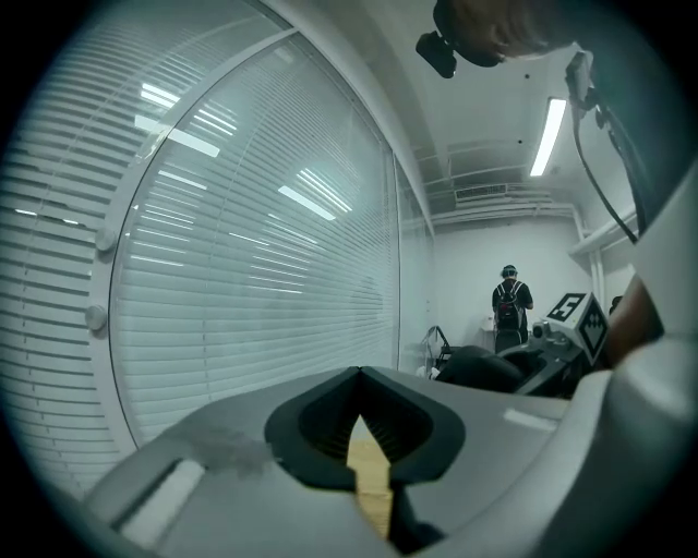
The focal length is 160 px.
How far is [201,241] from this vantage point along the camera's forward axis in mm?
202

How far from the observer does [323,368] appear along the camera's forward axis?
42.5 centimetres

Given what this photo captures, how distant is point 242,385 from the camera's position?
0.25m

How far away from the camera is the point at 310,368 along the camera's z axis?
15.32 inches

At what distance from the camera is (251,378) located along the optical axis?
0.27m

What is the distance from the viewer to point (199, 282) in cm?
20.3

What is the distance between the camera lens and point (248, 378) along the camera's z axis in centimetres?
26.3
